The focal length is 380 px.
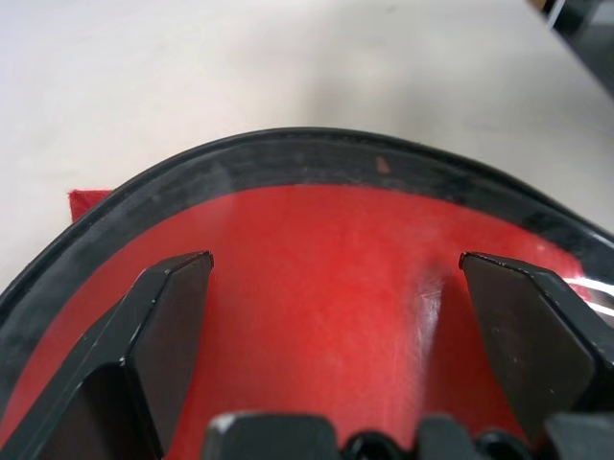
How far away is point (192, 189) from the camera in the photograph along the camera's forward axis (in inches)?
5.15

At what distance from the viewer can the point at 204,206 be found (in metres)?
0.127

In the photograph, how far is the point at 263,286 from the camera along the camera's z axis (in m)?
0.108

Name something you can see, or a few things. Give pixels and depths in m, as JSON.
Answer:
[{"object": "red fabric", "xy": [317, 315], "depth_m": 0.103}]

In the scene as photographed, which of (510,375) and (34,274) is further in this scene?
(34,274)

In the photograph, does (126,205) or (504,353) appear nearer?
(504,353)

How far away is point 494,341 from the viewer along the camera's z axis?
8.7 centimetres

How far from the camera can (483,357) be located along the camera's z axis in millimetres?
95

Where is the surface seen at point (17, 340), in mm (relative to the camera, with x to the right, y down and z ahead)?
(-75, 28, 97)

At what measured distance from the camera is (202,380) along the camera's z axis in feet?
0.299

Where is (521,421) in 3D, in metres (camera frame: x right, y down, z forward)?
(0.042, 0.038, 0.075)

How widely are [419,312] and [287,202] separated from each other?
55 mm

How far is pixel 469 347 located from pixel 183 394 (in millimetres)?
69

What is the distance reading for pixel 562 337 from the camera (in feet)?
0.212

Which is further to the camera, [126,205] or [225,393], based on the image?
[126,205]

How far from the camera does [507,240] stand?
0.393ft

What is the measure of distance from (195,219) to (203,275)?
0.094ft
